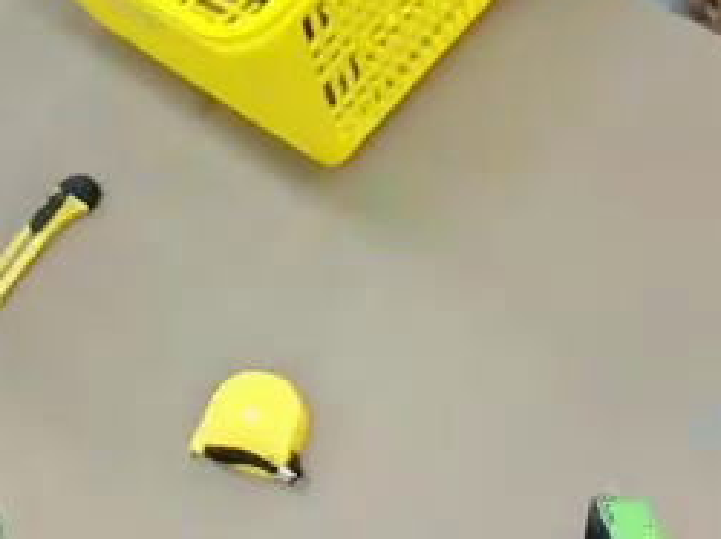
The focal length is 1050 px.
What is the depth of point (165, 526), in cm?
59.5
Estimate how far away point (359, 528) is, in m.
0.562
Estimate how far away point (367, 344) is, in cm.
61.9
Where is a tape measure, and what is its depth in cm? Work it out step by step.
Location: (252, 425)
Edge pixels: (208, 406), (307, 438)
Size in pixels = sqrt((307 - 208)**2 + (438 - 406)**2) = 104 px
Physical size ~ 6.1 cm
Depth = focal length * physical size / size in pixels = 1050 * 6.1 / 104 = 61.6 cm
